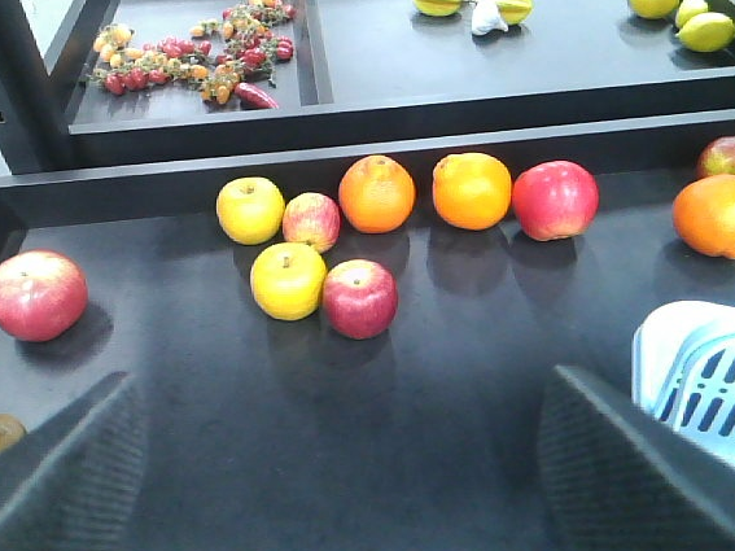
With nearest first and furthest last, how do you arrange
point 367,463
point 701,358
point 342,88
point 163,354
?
1. point 701,358
2. point 367,463
3. point 163,354
4. point 342,88

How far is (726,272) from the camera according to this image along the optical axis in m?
0.725

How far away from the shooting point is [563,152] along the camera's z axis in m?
0.824

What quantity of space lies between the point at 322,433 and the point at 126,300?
28.1 cm

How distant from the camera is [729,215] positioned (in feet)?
2.252

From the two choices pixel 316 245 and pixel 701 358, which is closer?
pixel 701 358

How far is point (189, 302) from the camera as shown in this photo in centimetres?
70.4

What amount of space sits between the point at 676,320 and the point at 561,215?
23.9 centimetres

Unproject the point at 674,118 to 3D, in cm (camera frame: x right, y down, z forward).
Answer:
(38.7, -19.8, 82.5)

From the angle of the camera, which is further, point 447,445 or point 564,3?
point 564,3

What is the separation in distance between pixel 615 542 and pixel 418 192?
74.7 cm

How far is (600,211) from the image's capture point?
0.805m

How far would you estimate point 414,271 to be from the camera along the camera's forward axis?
2.411 feet

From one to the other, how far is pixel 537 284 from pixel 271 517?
1.225 ft

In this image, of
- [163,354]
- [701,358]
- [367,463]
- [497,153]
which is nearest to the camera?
[701,358]

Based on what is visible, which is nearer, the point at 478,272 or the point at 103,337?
the point at 103,337

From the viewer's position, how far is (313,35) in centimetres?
113.8

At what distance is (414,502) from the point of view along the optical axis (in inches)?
21.33

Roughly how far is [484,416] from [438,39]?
76.9 centimetres

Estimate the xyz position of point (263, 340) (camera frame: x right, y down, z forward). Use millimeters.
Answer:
(-107, 67, 664)

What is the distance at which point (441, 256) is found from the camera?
75.3 centimetres

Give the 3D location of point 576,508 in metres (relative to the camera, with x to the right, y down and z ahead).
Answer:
(0.034, 0.038, 0.109)

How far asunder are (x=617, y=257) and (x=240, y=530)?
499 mm
